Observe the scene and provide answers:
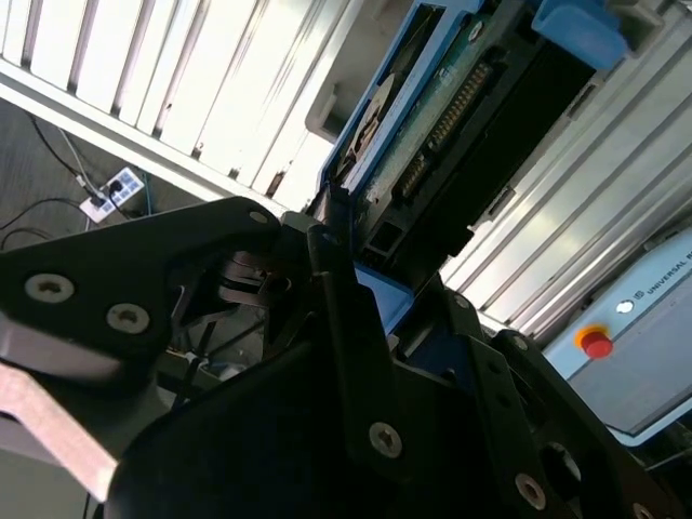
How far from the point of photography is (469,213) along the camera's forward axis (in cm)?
11.9

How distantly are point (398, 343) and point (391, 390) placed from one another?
57 mm

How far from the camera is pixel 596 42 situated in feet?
0.300

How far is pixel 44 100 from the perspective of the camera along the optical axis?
391 millimetres

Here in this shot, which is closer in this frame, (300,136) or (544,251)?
(300,136)

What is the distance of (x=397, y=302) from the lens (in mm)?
129

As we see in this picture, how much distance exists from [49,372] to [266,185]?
0.381 m

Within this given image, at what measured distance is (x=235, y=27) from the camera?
14.07 inches

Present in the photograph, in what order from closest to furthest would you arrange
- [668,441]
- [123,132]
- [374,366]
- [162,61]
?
[374,366], [162,61], [123,132], [668,441]

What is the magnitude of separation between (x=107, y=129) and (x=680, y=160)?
552mm

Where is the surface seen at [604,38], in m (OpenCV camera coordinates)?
(0.056, -0.047, 0.091)

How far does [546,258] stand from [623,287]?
0.259 ft

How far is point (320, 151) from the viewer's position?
413mm

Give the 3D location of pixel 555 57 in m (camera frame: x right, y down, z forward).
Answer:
(0.049, -0.046, 0.098)

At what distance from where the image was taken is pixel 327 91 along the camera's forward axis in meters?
0.377

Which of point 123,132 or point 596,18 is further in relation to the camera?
point 123,132

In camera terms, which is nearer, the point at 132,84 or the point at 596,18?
the point at 596,18

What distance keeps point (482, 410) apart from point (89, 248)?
0.079 metres

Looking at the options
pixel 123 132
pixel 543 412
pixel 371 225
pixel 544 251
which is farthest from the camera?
pixel 544 251

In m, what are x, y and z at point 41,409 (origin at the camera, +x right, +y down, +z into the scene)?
(-0.044, 0.022, 0.062)

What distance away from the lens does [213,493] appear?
0.179 feet

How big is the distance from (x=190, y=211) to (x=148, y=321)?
0.037m

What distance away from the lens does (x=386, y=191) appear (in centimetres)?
12.6
